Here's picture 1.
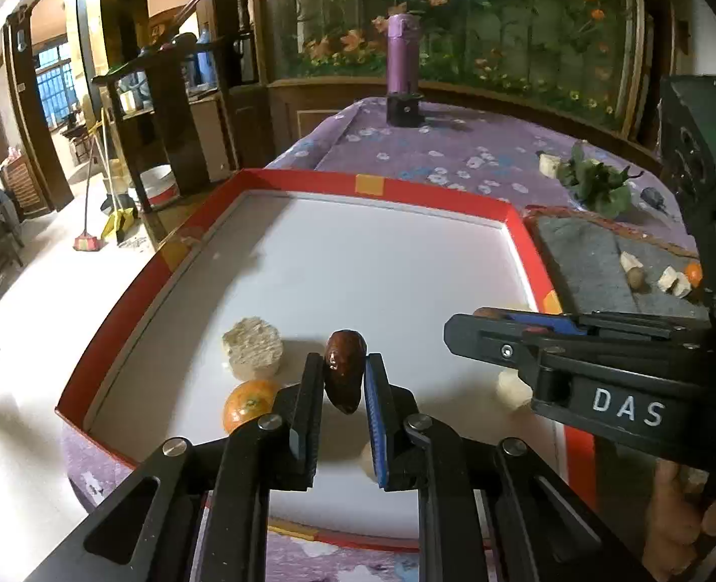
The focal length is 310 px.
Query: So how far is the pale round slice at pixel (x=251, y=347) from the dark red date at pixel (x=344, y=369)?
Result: 5.6 centimetres.
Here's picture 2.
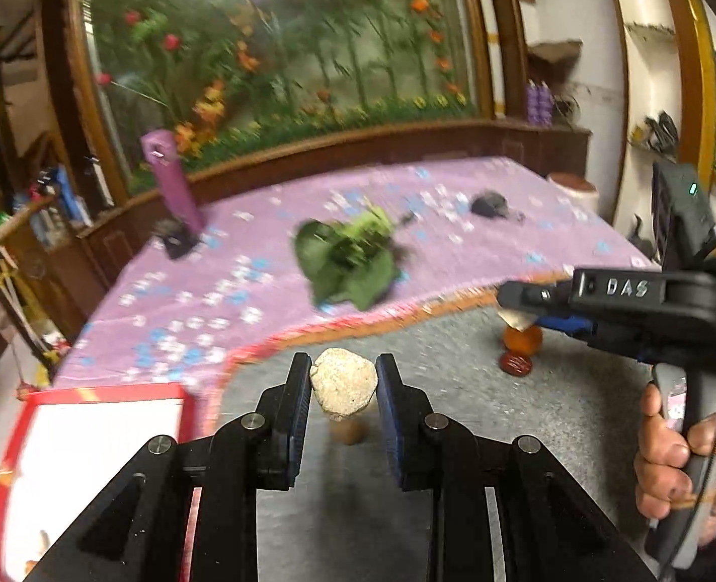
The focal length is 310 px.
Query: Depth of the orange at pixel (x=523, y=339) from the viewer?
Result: 22.0 centimetres.
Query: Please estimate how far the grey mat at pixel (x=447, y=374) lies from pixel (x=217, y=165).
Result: 131.5 centimetres.
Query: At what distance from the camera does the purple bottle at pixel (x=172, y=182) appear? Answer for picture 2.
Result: 48.6 centimetres.
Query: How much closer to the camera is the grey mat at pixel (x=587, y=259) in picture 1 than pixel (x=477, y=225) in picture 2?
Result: 18.9 centimetres.
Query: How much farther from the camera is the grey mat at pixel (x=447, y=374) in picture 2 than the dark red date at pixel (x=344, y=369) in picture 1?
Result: 12.3 centimetres.
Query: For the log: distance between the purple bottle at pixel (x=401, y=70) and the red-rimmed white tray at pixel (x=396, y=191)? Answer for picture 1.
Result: 41.4 centimetres.
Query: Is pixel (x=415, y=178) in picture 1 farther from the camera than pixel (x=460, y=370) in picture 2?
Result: Yes.
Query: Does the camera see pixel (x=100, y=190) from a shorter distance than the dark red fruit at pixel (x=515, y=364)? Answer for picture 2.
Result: No.
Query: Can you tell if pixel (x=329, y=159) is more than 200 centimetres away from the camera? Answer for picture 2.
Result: No.
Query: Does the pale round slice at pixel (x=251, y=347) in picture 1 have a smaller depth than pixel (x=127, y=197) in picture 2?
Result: Yes.
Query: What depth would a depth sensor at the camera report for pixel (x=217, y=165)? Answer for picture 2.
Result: 117.8 centimetres.
